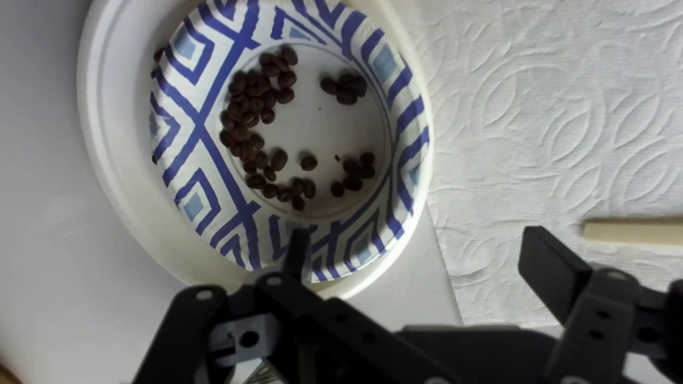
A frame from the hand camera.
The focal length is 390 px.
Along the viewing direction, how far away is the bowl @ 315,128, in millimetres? 224 mm
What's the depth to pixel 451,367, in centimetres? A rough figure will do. 8 cm
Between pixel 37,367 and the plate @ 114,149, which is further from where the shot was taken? pixel 37,367
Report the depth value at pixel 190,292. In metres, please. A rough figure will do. 0.11 m
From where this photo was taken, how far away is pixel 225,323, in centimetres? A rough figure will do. 11 cm
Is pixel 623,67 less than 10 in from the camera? yes
